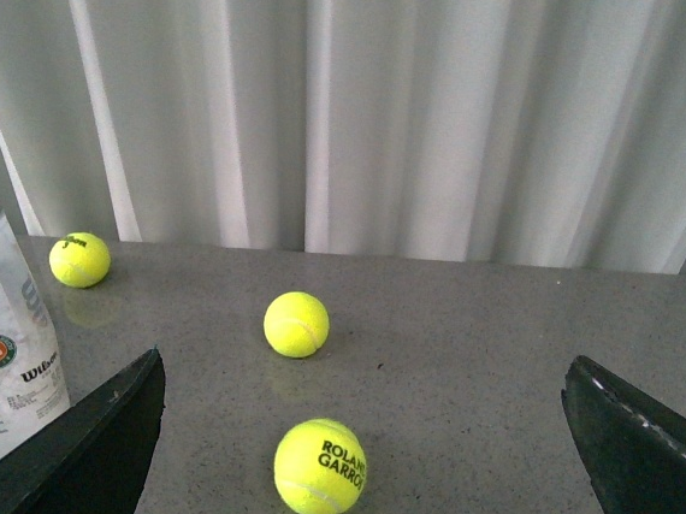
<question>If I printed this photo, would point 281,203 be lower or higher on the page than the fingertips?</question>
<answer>In the photo, point 281,203 appears higher than the fingertips.</answer>
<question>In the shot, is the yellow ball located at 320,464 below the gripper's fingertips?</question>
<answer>Yes.</answer>
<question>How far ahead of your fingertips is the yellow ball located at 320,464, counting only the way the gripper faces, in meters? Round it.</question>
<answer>It's 0.14 meters.</answer>
